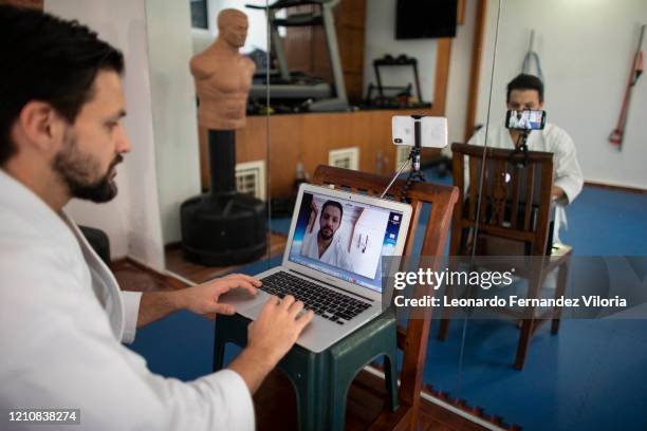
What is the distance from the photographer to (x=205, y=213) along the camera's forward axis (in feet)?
8.84

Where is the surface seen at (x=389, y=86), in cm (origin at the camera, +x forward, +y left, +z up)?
(169, -25, 49)

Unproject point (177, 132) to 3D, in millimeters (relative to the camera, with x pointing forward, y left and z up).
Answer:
(2787, 922, 523)

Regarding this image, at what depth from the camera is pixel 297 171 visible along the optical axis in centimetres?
259

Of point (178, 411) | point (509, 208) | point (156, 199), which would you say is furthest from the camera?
point (156, 199)

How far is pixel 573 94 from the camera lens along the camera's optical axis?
129cm

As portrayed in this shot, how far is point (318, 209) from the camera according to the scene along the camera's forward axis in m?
1.18

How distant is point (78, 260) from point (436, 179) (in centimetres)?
102

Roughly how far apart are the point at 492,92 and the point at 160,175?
80.9 inches

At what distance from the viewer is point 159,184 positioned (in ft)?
8.85

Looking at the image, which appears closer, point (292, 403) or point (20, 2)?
point (292, 403)

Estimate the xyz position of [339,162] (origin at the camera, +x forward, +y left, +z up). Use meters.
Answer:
(2.21, -0.08, 0.27)

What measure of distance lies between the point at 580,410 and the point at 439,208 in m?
0.90

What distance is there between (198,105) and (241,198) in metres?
0.64

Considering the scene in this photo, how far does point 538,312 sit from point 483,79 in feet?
2.79

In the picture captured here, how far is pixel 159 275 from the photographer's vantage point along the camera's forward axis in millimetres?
2729

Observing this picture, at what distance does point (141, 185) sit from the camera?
105 inches

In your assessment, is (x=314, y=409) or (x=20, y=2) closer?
(x=314, y=409)

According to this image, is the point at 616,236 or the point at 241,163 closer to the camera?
the point at 616,236

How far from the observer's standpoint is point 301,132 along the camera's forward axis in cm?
261

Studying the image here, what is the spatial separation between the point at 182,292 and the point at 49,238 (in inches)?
17.8

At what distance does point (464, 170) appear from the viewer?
1.57 m

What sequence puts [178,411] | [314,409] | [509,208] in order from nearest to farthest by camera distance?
[178,411]
[314,409]
[509,208]
